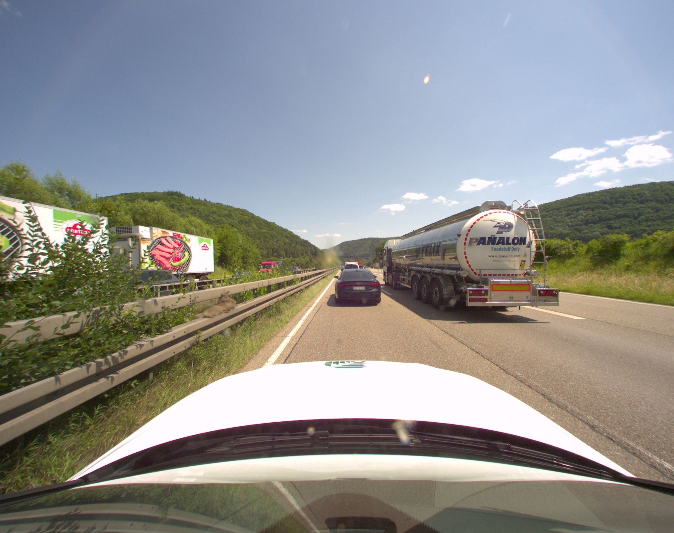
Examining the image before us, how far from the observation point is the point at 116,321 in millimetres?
2224

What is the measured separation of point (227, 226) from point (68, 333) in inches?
2430

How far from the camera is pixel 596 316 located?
7137mm

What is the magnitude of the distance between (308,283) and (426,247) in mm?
7302

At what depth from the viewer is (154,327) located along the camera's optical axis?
2.94m

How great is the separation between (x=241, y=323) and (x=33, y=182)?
3922 mm

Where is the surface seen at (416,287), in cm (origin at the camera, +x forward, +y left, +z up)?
(1144, -341, -101)

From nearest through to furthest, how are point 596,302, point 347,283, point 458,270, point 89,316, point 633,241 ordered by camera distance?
1. point 89,316
2. point 458,270
3. point 347,283
4. point 596,302
5. point 633,241

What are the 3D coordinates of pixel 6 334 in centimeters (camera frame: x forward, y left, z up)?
(158, 210, -43)

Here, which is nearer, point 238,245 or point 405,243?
point 405,243

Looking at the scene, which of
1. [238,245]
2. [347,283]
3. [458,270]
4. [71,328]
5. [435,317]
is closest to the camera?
[71,328]

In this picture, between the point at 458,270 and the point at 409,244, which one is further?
the point at 409,244

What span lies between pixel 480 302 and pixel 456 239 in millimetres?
1919

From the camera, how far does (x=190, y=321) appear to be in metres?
3.91

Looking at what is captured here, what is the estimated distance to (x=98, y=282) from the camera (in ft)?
8.35

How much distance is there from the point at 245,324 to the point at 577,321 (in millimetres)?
8281

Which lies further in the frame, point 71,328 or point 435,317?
point 435,317

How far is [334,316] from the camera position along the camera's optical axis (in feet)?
24.9

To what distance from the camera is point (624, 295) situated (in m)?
11.5

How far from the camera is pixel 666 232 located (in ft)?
78.7

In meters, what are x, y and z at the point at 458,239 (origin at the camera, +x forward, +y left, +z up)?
(7.55, -3.48, 0.77)

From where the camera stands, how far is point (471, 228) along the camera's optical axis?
7.19 metres

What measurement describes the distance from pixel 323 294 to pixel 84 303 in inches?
447
